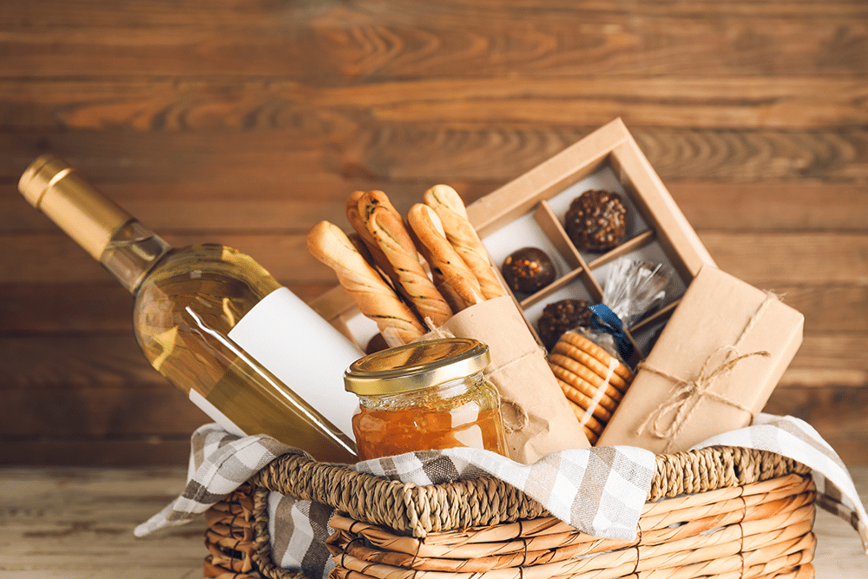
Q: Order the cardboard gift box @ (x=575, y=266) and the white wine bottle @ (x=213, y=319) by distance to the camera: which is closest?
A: white wine bottle
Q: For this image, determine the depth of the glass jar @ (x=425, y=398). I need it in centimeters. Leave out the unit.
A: 35.8
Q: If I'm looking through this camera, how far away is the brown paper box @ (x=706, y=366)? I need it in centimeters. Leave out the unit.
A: 44.0
